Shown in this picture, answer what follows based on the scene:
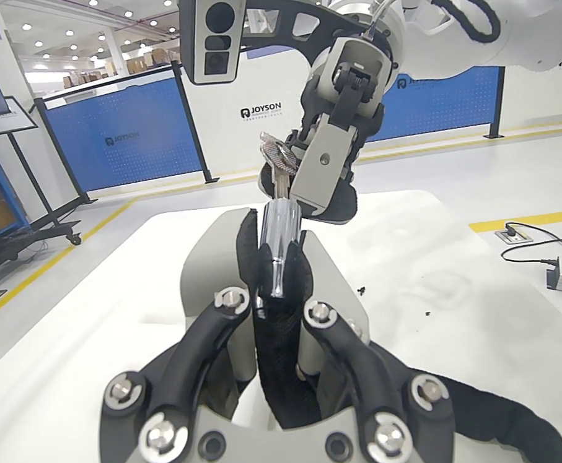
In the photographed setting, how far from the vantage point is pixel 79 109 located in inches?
118.36

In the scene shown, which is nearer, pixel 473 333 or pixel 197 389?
pixel 197 389

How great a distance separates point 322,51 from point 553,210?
6.560ft

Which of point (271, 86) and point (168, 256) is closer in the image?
point (168, 256)

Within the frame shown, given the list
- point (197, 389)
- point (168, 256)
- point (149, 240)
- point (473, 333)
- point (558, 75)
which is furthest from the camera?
point (558, 75)

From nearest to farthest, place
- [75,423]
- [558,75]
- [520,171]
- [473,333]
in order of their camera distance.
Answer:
[75,423] → [473,333] → [520,171] → [558,75]

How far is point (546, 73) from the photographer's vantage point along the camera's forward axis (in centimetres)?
269.8

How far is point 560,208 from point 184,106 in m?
3.057

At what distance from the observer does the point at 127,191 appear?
3431 mm

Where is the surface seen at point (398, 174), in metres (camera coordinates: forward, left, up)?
(2.525, -0.995, 0.486)

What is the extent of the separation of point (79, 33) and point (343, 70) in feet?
18.584

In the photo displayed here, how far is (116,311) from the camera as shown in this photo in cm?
31.7

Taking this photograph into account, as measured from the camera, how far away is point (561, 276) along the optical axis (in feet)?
3.486

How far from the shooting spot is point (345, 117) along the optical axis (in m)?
0.156

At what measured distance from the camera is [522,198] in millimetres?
1753

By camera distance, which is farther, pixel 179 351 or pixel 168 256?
pixel 168 256

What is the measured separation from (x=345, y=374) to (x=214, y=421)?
0.034m

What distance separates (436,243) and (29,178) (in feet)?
11.842

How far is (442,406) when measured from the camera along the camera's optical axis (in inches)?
2.68

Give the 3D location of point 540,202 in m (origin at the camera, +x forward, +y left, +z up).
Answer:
(1.673, -1.513, 0.173)

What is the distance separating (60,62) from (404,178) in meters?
4.588

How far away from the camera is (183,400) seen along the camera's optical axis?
2.53 inches

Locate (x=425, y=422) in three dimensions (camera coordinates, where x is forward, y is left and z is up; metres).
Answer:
(0.064, -0.033, -0.043)
